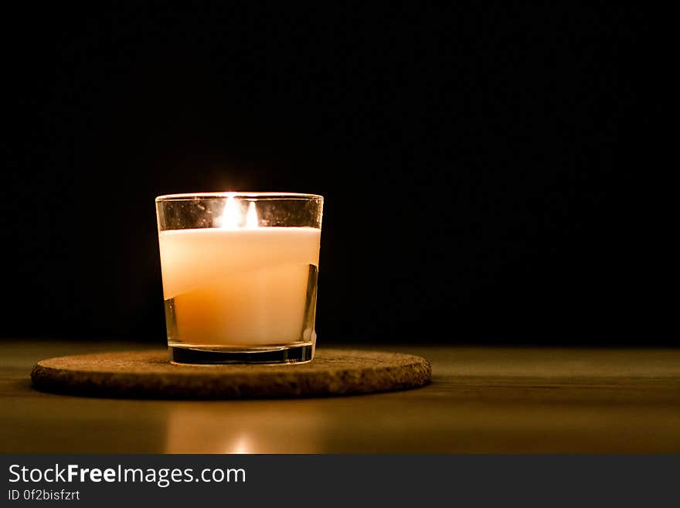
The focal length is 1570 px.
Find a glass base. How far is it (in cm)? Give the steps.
Location: (242, 355)
Edges: (171, 356), (313, 353)
Apparent size = sqrt((313 - 171)**2 + (356 - 353)**2) = 142 px
Real size ~ 6.8 cm
Depth = focal length * real size / apparent size = 1570 * 6.8 / 142 = 75.2 cm
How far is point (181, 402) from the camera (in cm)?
69.6
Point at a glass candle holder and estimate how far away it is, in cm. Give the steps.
Location: (239, 276)
Edges: (235, 192), (246, 363)
Apparent size = sqrt((246 - 235)**2 + (363 - 192)**2) = 171 px
Real size ~ 8.3 cm
Depth = focal length * real size / apparent size = 1570 * 8.3 / 171 = 76.2 cm
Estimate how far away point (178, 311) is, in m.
0.77
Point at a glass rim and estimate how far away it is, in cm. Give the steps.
Location: (237, 196)
Edges: (155, 199), (322, 196)
Apparent size = sqrt((322 - 155)**2 + (199 - 196)**2) = 167 px
Real size ~ 8.2 cm
Depth = focal length * real size / apparent size = 1570 * 8.2 / 167 = 77.1 cm
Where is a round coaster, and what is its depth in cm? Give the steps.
Location: (229, 377)
Edges: (31, 377), (430, 374)
Apparent size = sqrt((430 - 31)**2 + (377 - 374)**2) = 399 px
Real size ~ 18.1 cm
Depth = focal length * real size / apparent size = 1570 * 18.1 / 399 = 71.2 cm
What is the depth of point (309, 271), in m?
0.79
